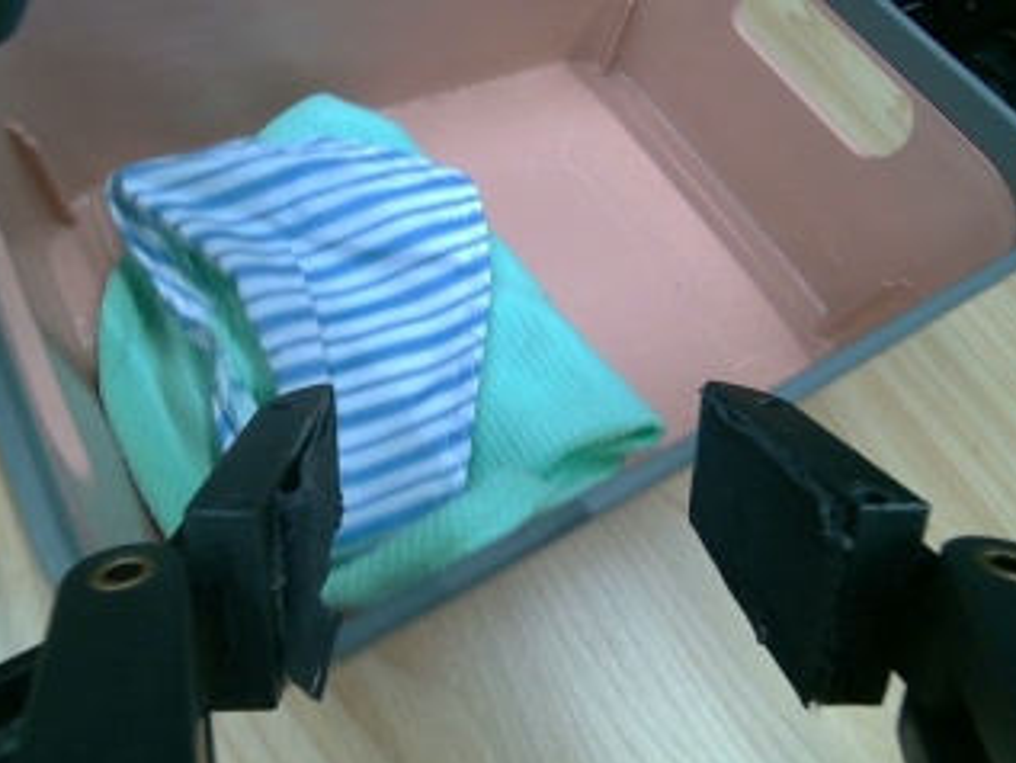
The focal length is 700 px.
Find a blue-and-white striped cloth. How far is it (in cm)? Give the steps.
Position in the image: (338, 226)
Edges: (212, 373), (484, 244)
Span in the image = sqrt((484 - 212)^2 + (373 - 244)^2) = 301 px
Actual span: about 8.8 cm
Depth = focal length * actual span / span in the image = 700 * 8.8 / 301 = 20.5 cm
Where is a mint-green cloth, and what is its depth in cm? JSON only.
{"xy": [565, 418], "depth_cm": 19.8}
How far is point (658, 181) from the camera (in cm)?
28.6
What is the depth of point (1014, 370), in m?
0.28
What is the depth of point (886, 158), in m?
0.23
